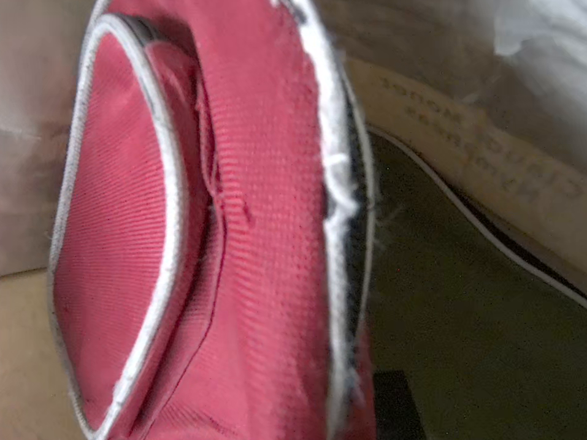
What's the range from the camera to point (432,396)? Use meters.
roughly 0.240 meters
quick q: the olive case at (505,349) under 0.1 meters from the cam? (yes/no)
no
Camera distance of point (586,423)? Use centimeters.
roughly 21.3 centimeters
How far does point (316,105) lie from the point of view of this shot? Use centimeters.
roughly 6.3 centimeters
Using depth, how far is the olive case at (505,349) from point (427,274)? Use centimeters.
roughly 5.5 centimeters
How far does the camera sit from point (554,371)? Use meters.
roughly 0.221 meters
